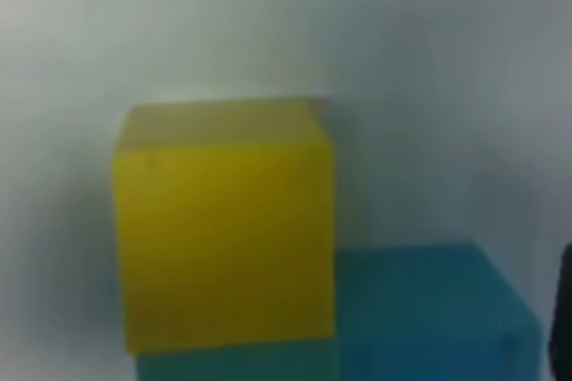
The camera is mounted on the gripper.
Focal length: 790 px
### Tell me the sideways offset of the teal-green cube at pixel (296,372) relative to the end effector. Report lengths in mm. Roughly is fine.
12 millimetres to the right.

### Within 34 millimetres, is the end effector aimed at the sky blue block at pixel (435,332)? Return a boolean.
False

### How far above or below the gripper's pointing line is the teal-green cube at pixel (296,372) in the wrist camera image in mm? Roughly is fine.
35 millimetres down.

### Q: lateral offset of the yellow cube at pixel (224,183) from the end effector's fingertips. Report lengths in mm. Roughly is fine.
2 millimetres to the left.

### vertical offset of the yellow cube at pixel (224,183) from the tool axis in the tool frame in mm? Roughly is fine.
4 millimetres up.

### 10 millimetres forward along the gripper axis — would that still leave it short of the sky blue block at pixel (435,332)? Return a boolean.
True

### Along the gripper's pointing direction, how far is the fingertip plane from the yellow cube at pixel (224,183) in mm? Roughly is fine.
26 millimetres.

